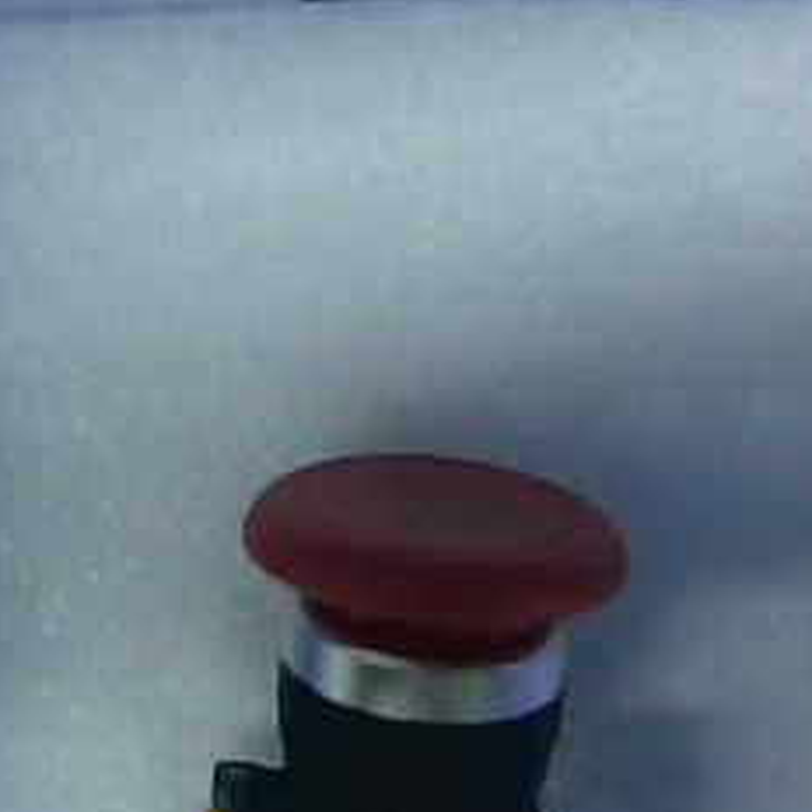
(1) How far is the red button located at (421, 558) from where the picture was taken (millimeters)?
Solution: About 158 millimeters
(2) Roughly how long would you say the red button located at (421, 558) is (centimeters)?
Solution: About 3.8 centimeters
